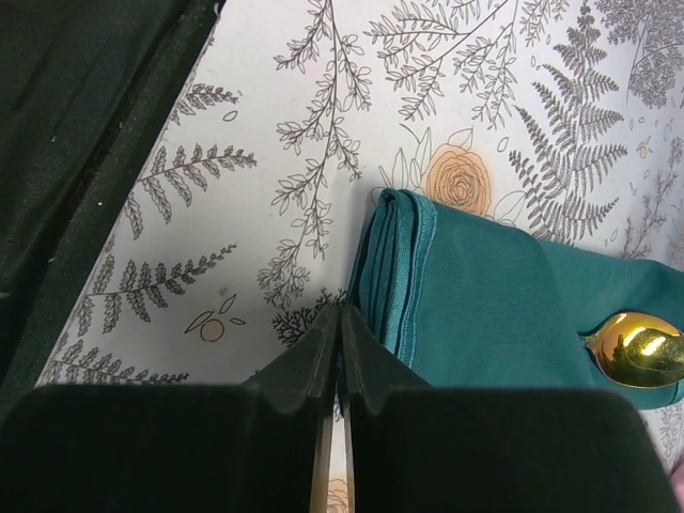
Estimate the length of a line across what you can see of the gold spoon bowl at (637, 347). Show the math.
Physical size ≈ 4.1 cm
Edges: (633, 312), (633, 386)
Size in pixels = 386 − 312 = 74 px
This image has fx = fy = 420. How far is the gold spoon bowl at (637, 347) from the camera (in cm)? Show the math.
Depth = focal length × physical size / size in pixels = 420 × 4.1 / 74 = 23.3 cm
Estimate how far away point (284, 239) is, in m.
0.14
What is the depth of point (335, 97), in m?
0.15
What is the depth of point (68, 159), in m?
0.11
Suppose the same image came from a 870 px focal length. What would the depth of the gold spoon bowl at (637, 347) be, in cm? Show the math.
Depth = focal length × physical size / size in pixels = 870 × 4.1 / 74 = 48.2 cm
